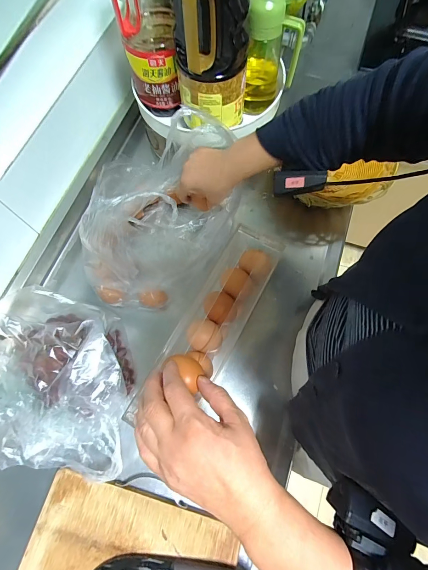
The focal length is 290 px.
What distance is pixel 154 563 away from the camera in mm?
406

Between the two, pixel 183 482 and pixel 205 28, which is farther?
pixel 205 28

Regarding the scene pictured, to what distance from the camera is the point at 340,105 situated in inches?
13.28

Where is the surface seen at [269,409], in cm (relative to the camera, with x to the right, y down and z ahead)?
(9.3, 20.9, 48.9)

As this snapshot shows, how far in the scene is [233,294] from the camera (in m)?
0.41

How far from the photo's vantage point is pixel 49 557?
0.42m

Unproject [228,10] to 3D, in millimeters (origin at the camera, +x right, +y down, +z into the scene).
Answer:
(19, -349, 371)

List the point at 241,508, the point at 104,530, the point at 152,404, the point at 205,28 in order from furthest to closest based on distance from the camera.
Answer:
the point at 104,530 > the point at 205,28 > the point at 152,404 > the point at 241,508

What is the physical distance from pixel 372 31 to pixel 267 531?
1184 mm

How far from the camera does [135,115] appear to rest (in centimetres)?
62.7

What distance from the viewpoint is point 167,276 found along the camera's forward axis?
0.46 m

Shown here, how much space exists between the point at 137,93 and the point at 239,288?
446mm

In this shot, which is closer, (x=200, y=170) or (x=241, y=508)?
(x=241, y=508)

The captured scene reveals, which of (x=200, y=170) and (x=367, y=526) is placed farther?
(x=200, y=170)

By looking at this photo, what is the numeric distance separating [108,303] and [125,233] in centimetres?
17.1

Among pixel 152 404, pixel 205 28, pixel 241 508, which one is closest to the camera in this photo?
pixel 241 508

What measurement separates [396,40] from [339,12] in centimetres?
20.7

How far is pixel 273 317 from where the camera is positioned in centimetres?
55.3

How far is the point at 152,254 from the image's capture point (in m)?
0.42

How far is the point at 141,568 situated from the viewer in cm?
40.4

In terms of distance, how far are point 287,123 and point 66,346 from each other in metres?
0.43

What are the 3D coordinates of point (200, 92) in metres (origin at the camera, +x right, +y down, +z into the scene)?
(-0.021, -0.301, 0.458)

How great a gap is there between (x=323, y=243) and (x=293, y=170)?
253mm
